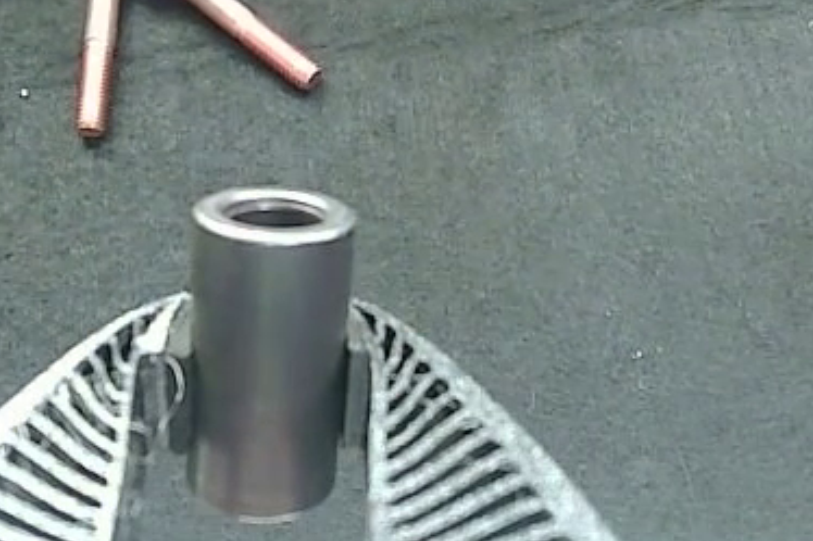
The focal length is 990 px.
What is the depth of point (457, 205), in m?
0.284
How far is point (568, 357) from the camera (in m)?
0.259
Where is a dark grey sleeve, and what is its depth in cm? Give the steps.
Location: (270, 346)
Edges: (264, 518), (274, 188)
Size in pixels = √((274 - 264)² + (518 - 188)²) = 330 px
Actual size ≈ 4.2 cm
Depth = focal length × actual size / size in pixels = 990 × 4.2 / 330 = 12.6 cm
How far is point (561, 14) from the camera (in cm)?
31.2
